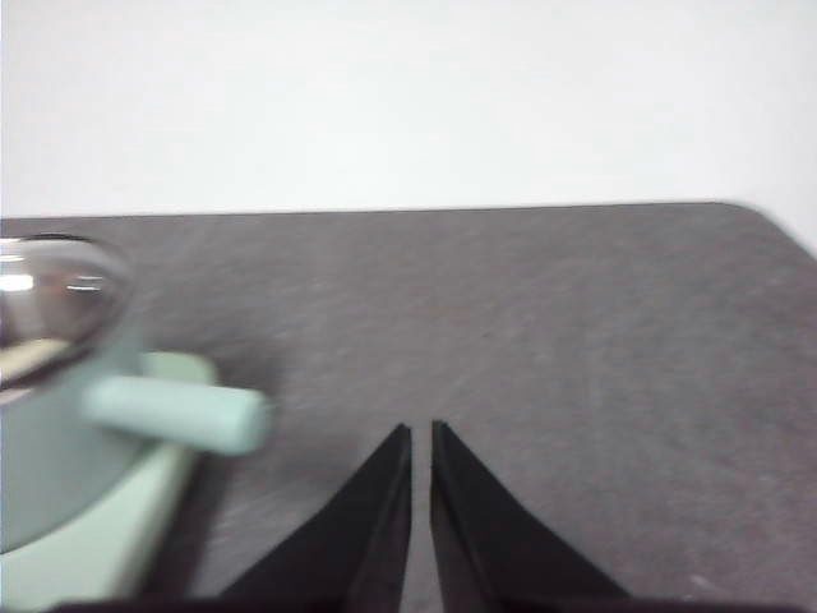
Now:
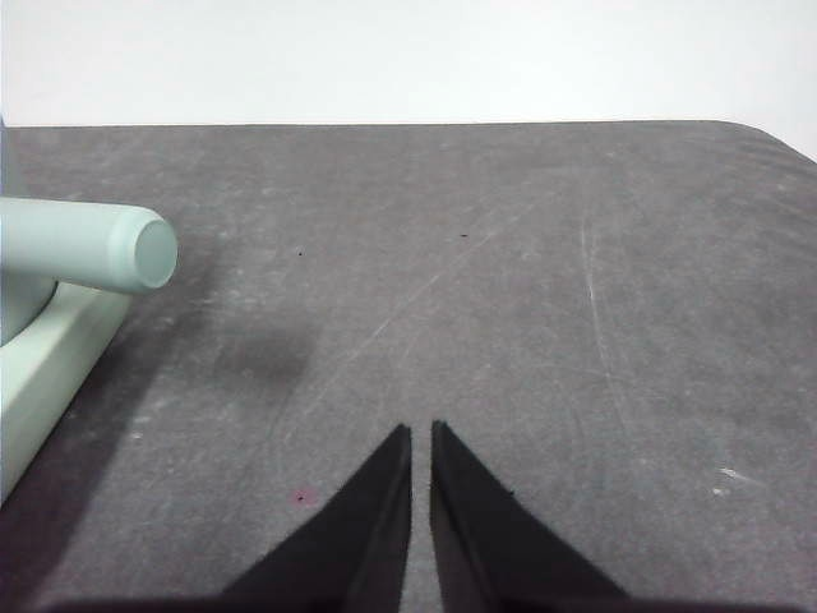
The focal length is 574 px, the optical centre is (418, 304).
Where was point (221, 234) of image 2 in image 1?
[278, 336]
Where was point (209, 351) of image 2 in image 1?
[276, 457]
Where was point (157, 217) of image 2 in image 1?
[254, 398]
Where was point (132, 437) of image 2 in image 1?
[220, 538]
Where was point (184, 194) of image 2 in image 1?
[245, 292]
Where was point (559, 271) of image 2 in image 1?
[568, 375]
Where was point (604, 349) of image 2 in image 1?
[602, 457]
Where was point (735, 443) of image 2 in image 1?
[706, 553]
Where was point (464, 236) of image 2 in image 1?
[486, 336]
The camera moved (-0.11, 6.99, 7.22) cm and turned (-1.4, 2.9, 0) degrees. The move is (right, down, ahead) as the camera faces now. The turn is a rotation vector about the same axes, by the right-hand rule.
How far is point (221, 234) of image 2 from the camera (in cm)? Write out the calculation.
Same point in image 1: (278, 336)
Lens distortion: small
Without the rotation = (278, 336) rotated by (1.4, -2.9, 0) degrees = (247, 322)
Disparity in y = 322 - 234 = 88 px
Pixels from centre = 322 - 304 = 18 px
Depth = (focal length * move down - pixels from centre * move ahead) / disparity = (574 * 6.99 - 18 * 7.22) / 88 = (4012.26 - 129.96) / 88 = 3882.3 / 88 = 44.1 cm
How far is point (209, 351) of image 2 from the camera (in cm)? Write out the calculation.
Same point in image 1: (276, 457)
Lens distortion: small
Without the rotation = (276, 457) rotated by (1.4, -2.9, 0) degrees = (246, 444)
Disparity in y = 444 - 351 = 93 px
Pixels from centre = 444 - 304 = 140 px
Depth = (focal length * move down - pixels from centre * move ahead) / disparity = (574 * 6.99 - 140 * 7.22) / 93 = (4012.26 - 1010.8) / 93 = 3001.46 / 93 = 32.3 cm
